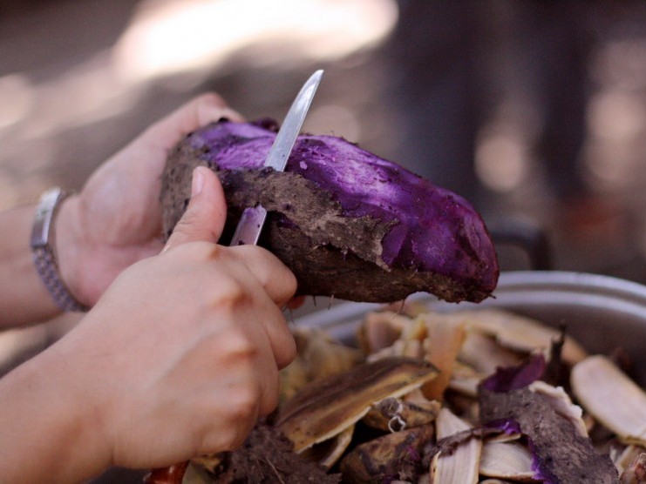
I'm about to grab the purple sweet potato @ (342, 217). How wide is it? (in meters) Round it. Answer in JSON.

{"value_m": 0.08}

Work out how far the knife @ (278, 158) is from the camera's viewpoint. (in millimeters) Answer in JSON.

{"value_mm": 529}

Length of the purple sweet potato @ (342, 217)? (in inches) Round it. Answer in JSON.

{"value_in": 7}

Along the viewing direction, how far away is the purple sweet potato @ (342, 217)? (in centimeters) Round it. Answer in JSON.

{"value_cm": 51}

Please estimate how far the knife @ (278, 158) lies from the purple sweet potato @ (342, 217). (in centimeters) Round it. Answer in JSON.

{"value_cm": 5}

